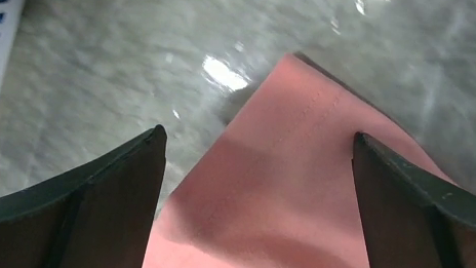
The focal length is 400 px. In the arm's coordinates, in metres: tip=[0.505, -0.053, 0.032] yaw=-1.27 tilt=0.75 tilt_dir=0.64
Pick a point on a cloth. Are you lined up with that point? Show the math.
Cloth: at (256, 253)
Spot straight below the gripper: (265, 134)
Error right in the image ≈ 0.000 m
Error up in the image ≈ -0.046 m
Image right, in the arm's axes = (cos(yaw), sin(yaw)) = (cos(-1.27), sin(-1.27)) = (0.296, -0.955)
Image up, in the arm's axes = (-sin(yaw), cos(yaw)) = (0.955, 0.296)
Move = error right · image right + error up · image up = 0.000 · (0.296, -0.955) + (-0.046) · (0.955, 0.296) = (-0.044, -0.014) m
Target = tip + move = (0.505, -0.053) + (-0.044, -0.014) = (0.461, -0.067) m
Length of the move = √((-0.044)² + (-0.014)²) = 0.046 m
Lined up (within 0.02 m)? 0.046 ≥ 0.02, so no
